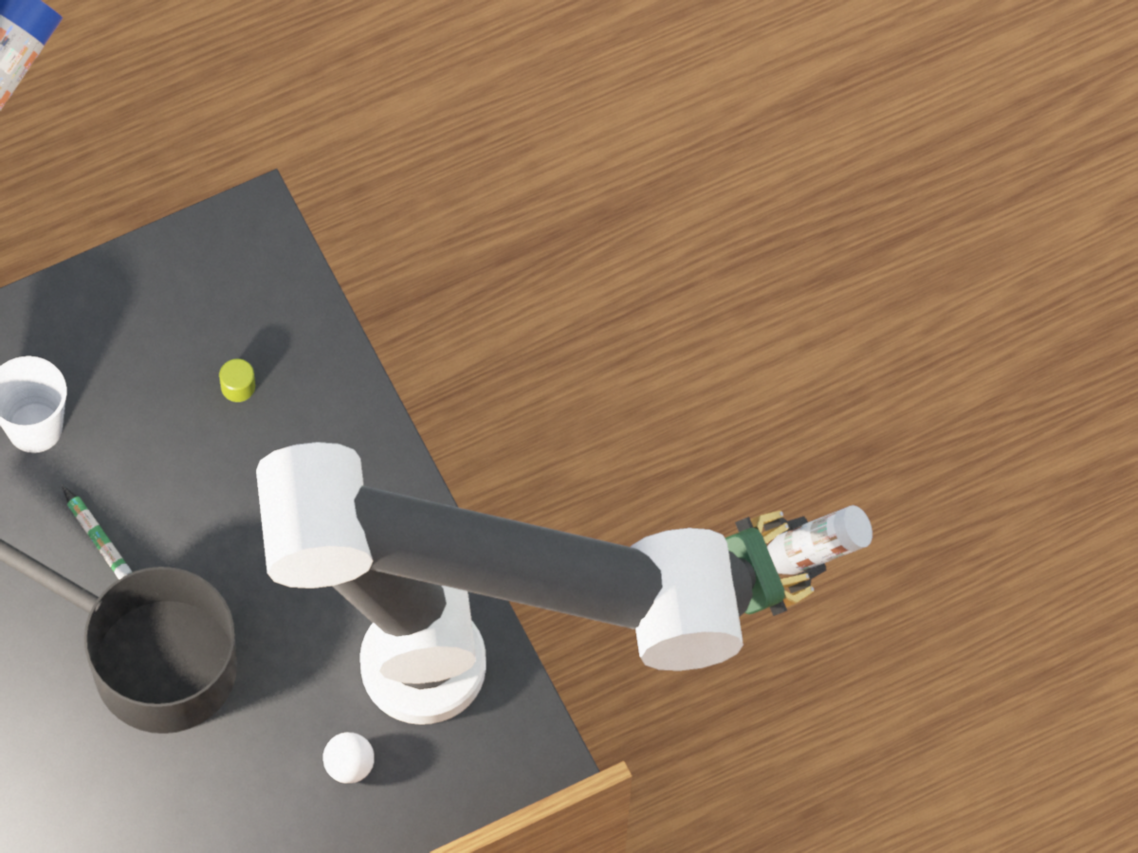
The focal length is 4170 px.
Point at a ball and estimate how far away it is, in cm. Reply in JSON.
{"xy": [348, 757], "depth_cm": 470.1}
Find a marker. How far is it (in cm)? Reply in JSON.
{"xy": [96, 534], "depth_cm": 485.1}
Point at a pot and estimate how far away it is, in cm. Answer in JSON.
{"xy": [151, 643], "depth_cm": 480.9}
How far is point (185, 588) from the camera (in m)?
4.788
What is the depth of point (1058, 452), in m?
5.707
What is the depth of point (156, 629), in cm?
481.6
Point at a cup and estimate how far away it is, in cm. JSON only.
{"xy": [31, 403], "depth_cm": 492.9}
